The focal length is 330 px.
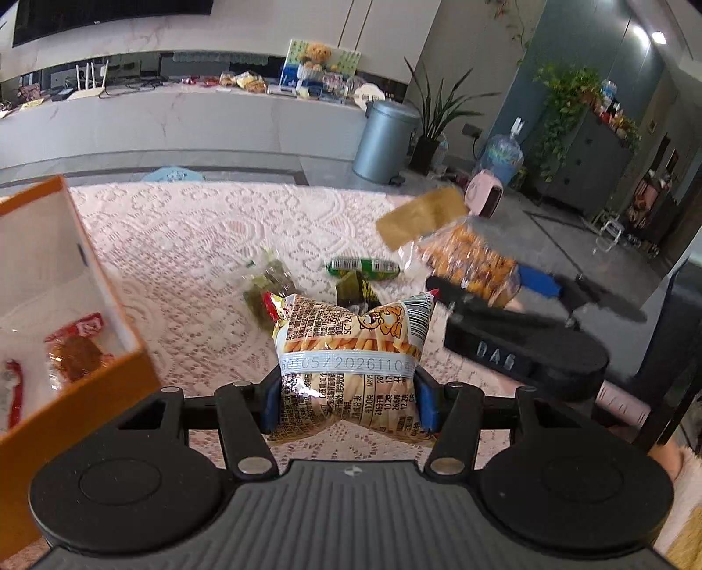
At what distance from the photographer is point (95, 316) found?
0.219 meters

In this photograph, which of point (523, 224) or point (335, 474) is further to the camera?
point (523, 224)

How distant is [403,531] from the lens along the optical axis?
46 millimetres

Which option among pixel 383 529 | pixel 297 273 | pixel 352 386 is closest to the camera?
pixel 383 529

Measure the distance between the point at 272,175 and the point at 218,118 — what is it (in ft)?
1.400

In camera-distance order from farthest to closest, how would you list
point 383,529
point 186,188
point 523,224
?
point 523,224 → point 186,188 → point 383,529

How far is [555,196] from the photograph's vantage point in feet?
7.729

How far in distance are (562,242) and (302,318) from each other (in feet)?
7.830

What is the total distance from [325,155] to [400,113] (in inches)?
18.65

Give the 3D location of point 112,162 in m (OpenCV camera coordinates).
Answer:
(-1.137, -0.632, 1.157)

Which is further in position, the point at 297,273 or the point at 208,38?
the point at 208,38

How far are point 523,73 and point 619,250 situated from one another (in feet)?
7.016

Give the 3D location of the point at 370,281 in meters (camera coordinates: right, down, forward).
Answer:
(0.023, -0.015, 0.378)

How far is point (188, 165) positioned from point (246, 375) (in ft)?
4.523

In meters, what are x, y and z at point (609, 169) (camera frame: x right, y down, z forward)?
(2.526, -1.223, 2.259)

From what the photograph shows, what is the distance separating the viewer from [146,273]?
11.51 inches

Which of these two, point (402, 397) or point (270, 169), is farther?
point (270, 169)

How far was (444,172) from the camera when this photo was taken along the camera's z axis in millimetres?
2020

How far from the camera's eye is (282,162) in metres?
1.503

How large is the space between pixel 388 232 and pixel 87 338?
26.6 centimetres

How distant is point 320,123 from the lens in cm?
149.3

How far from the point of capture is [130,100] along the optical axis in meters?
1.070

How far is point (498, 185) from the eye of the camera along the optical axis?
60.91 inches
